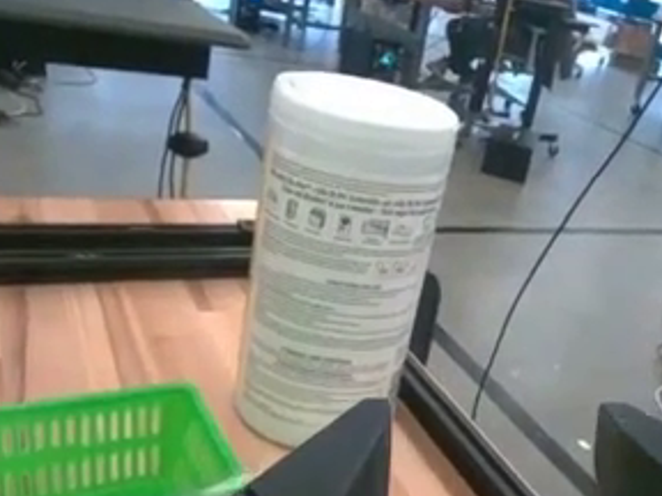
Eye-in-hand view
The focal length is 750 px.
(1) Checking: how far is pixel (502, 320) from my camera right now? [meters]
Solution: 2.554 m
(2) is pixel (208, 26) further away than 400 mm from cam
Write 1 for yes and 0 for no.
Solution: 1
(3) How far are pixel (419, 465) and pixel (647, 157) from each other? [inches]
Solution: 202.3 in
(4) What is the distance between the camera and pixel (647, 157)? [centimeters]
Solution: 505.1 cm
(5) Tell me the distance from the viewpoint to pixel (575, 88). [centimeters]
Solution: 539.2 cm
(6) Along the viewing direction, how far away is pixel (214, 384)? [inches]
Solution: 20.4 in
